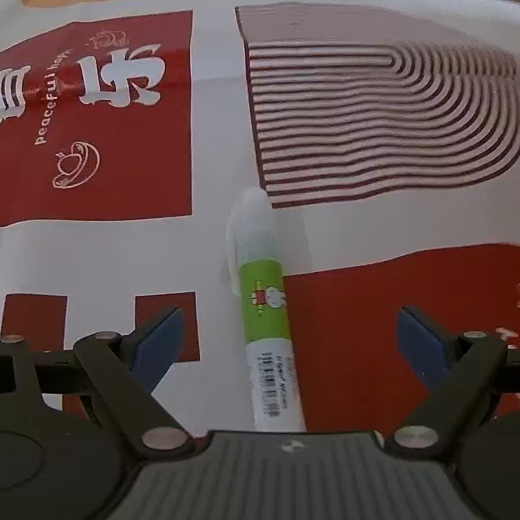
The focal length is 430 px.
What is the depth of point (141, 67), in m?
0.263
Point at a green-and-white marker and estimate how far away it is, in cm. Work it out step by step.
Position in the image: (255, 268)
Edge pixels: (242, 315), (286, 308)
Size in pixels = √((286 − 242)² + (315 − 308)²) = 45 px
True size ≈ 1.9 cm
Distance from the camera = focal length × true size / size in pixels = 430 × 1.9 / 45 = 18.2 cm
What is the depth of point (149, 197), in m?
0.218
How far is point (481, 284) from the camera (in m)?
0.201
